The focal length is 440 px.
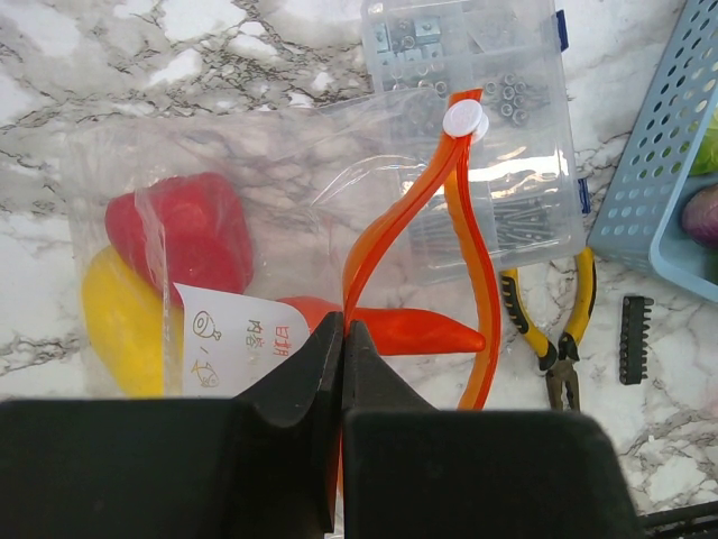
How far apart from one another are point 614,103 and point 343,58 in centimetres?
22.6

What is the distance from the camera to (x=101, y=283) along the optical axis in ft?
0.895

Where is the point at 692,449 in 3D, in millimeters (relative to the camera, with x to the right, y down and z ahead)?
(306, 162, 402)

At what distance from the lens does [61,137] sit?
12.09 inches

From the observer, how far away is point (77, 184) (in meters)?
0.311

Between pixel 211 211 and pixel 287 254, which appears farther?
pixel 287 254

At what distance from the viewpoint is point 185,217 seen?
253mm

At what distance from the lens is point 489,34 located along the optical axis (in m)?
0.320

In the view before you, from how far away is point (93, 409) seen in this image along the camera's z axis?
0.107 feet

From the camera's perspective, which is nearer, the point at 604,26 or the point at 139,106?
the point at 139,106

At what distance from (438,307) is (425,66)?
0.607ft

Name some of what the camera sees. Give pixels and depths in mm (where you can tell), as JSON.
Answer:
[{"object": "zipper", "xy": [403, 206]}, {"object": "zip-top bag", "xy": [224, 192], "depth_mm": 275}]

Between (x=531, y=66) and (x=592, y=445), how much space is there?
35.1cm

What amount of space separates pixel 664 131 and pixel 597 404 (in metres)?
0.229

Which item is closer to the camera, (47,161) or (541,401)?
(47,161)

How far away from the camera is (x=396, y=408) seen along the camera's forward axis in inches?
2.97

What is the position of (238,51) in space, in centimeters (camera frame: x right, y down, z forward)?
(-9.0, -16.3, 31.8)

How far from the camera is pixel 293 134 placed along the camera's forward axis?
328 millimetres
